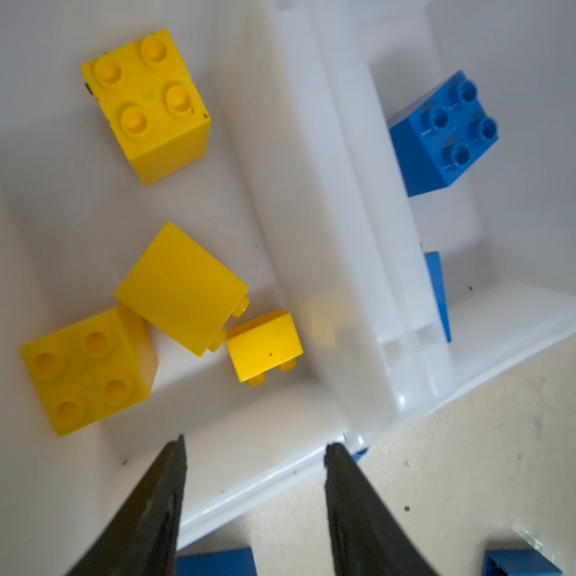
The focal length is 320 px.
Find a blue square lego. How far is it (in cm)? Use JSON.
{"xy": [441, 130], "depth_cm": 12.5}
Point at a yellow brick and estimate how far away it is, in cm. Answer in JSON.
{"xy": [178, 288], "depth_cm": 11.7}
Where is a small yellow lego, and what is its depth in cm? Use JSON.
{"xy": [140, 81], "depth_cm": 10.4}
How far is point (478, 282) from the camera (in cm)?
17.9
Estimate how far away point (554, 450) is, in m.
0.197
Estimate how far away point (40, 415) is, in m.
0.105
